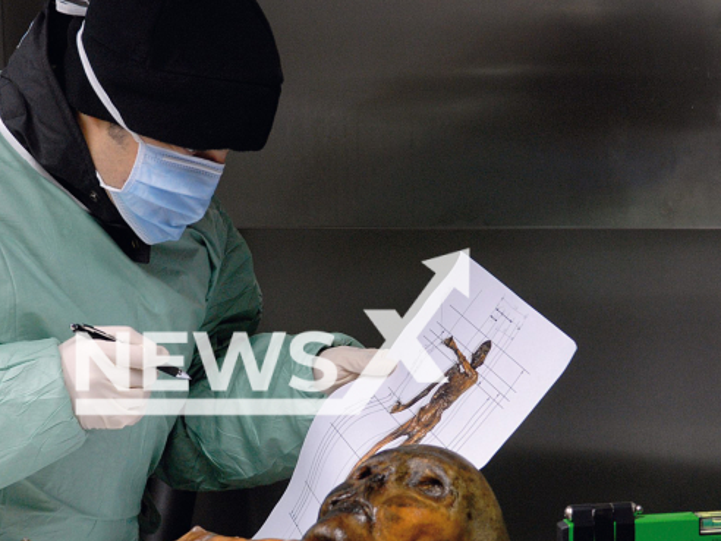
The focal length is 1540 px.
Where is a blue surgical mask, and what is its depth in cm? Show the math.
Location: (157, 181)
Edges: (78, 32), (186, 226)
Span in pixels = sqrt((186 - 78)^2 + (226 - 32)^2) = 222 px
Physical span: about 21.4 cm
Depth = focal length * physical span / span in pixels = 1540 * 21.4 / 222 = 148.5 cm
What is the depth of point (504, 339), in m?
1.484
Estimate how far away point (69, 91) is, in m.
1.453
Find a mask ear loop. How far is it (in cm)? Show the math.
Location: (100, 87)
Edges: (78, 31), (138, 142)
Span in pixels = sqrt((138 - 78)^2 + (142 - 31)^2) = 126 px
Physical span: about 11.6 cm
Depth = focal length * physical span / span in pixels = 1540 * 11.6 / 126 = 141.8 cm
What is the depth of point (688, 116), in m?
1.604
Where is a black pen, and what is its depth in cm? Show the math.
Location: (113, 339)
Edges: (72, 323), (189, 380)
Span in pixels = sqrt((189 - 72)^2 + (380 - 323)^2) = 130 px
Physical span: about 11.3 cm
Depth = focal length * physical span / span in pixels = 1540 * 11.3 / 130 = 133.9 cm
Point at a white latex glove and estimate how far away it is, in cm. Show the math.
Location: (113, 378)
Edges: (91, 428), (132, 329)
Span in pixels = sqrt((132 - 91)^2 + (428 - 329)^2) = 107 px
Physical span: about 9.2 cm
Depth = focal length * physical span / span in pixels = 1540 * 9.2 / 107 = 132.4 cm
